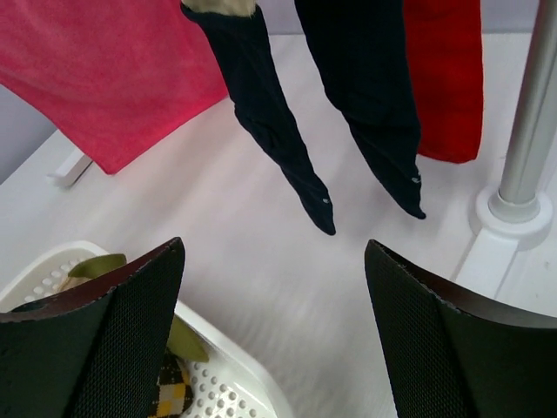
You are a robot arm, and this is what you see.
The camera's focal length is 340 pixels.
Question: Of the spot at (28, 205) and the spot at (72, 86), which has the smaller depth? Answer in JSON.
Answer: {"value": "spot at (72, 86)"}

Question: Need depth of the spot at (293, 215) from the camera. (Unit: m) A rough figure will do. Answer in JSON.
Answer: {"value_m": 0.38}

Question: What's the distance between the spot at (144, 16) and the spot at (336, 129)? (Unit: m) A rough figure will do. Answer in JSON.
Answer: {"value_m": 0.29}

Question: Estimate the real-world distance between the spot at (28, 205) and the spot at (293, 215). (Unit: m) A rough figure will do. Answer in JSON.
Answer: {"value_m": 0.50}

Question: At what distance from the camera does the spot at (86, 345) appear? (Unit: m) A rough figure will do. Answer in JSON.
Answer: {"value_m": 0.07}

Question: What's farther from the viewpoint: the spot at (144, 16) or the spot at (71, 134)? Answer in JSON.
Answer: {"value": "spot at (71, 134)"}

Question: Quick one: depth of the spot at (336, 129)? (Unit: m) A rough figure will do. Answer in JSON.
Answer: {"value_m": 0.44}

